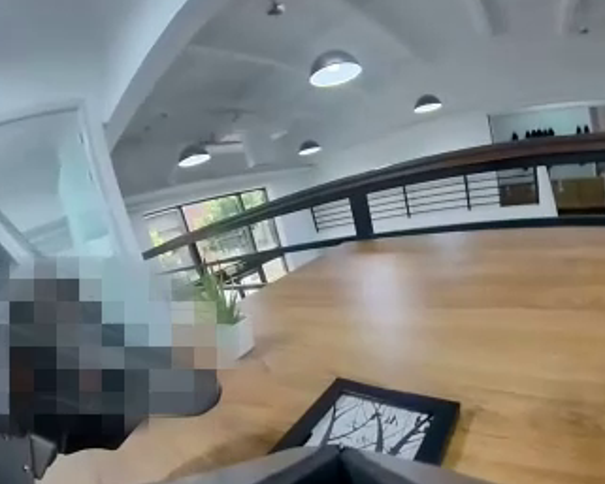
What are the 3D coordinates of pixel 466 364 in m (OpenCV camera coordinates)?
(0.147, 0.105, 0.212)

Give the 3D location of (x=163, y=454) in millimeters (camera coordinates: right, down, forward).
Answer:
(-136, 186, 204)

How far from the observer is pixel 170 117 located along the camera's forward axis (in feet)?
15.095

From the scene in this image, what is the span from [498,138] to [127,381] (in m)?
6.386

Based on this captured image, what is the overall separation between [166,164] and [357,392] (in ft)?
17.584

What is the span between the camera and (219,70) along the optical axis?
3.965 meters

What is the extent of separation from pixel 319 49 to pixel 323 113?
6.237ft

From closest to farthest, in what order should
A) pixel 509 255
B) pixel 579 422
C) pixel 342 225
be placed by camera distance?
pixel 579 422
pixel 509 255
pixel 342 225

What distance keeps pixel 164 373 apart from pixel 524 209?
18.836 feet

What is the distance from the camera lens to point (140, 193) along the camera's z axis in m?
4.557

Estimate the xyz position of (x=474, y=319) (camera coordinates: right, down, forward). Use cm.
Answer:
(19.7, 8.2, 28.2)

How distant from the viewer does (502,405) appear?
0.154 meters

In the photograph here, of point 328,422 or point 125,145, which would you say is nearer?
point 328,422

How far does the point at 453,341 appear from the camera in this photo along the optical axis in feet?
0.833

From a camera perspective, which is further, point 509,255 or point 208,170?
point 208,170

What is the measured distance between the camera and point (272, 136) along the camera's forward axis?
585.4 cm

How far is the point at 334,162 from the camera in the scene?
6.612 m

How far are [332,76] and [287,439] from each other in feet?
10.151

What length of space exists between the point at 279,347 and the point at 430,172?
736 mm

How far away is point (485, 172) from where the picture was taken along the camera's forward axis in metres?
0.745

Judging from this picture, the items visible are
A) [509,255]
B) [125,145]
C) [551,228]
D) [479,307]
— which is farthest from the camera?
[125,145]

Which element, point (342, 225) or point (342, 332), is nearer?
point (342, 332)

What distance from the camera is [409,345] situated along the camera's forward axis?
27.2 centimetres
